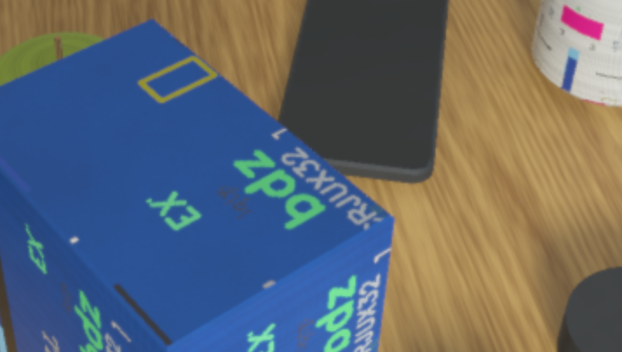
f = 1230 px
How do the phone at <370, 74> and the surface at <75, 35> compare, which is closer to the camera?
Answer:
The nearer one is the surface at <75, 35>.
Give the depth of the surface at <615, 328> relative to the camera. In inches, please.
Answer:
17.4 in.
Tell me how far it is between the surface at <615, 328> and the phone at <370, 74>. In inches, please.
Answer:
Around 6.7 in, point to point.
Given the surface at <567, 42> and the surface at <72, 143>, return the one farther from the camera.
Answer:
That would be the surface at <567, 42>.
Give me the depth of the surface at <540, 49>. In inches, please.
Answer:
Close to 22.1 in.
Please report the distance between the lens and the surface at <537, 203>. In inches, please.
Answer:
Depth: 20.2 in.
